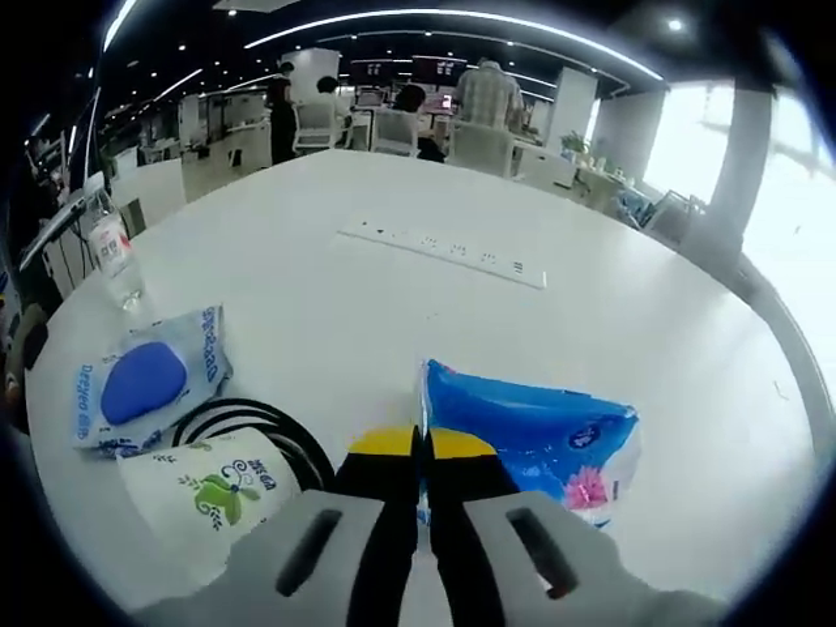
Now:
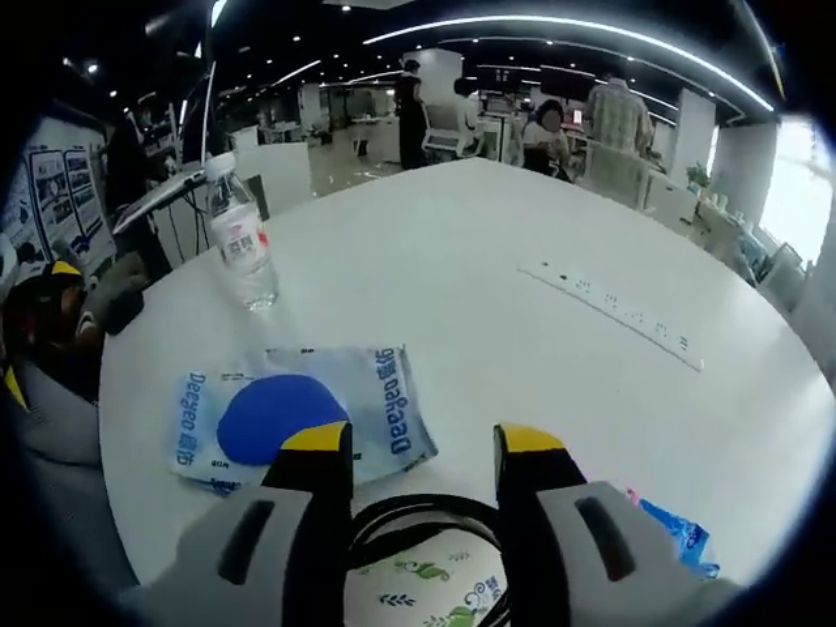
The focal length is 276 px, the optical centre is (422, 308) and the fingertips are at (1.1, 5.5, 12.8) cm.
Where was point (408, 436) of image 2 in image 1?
[216, 363]
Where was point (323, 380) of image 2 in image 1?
[166, 341]
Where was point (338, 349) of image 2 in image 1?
[179, 317]
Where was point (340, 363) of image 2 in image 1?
[178, 326]
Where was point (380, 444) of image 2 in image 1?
[201, 376]
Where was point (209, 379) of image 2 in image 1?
[95, 367]
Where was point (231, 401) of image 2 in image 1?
[108, 377]
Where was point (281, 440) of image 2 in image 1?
[141, 397]
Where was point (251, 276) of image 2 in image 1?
[119, 276]
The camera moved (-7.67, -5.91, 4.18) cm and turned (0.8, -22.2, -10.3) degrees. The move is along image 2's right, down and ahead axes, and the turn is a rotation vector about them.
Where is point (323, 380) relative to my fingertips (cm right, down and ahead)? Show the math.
Same point in image 1: (166, 341)
Lens distortion: too large to triangulate
Depth by eye ≈ 20.3 cm
Right of the camera ≈ -7.8 cm
Down from the camera ≈ 5.7 cm
Offset = (right, down, depth) - fingertips = (-7.8, 5.7, 20.3) - (1.1, 5.5, 12.8) = (-8.9, 0.2, 7.5) cm
If I closed now, would that point be between the fingertips? no
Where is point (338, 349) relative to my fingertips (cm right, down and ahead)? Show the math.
Same point in image 1: (179, 317)
Lens distortion: too large to triangulate
Depth by eye ≈ 22.9 cm
Right of the camera ≈ -7.2 cm
Down from the camera ≈ 3.5 cm
Offset = (right, down, depth) - fingertips = (-7.2, 3.5, 22.9) - (1.1, 5.5, 12.8) = (-8.3, -2.0, 10.1) cm
If I closed now, would that point be between the fingertips? no
